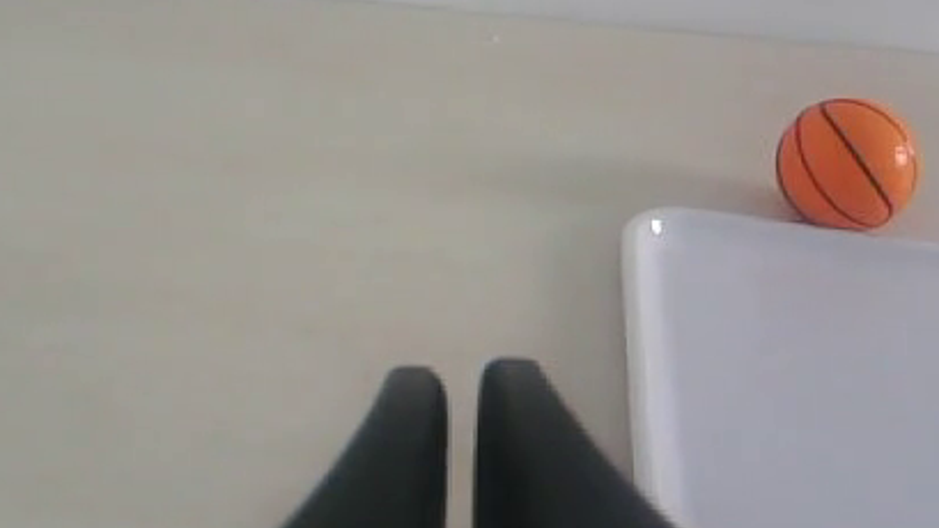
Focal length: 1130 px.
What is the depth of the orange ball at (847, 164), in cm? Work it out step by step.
Real size ~ 5.8 cm
Edges: (847, 99), (847, 228)
Size in the image = 228 - 99 = 129 px
Distance from the camera = focal length * real size / size in the image = 1130 * 5.8 / 129 = 50.8 cm
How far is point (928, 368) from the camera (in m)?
0.45
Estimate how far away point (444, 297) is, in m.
0.45
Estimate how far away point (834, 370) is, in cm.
43.9
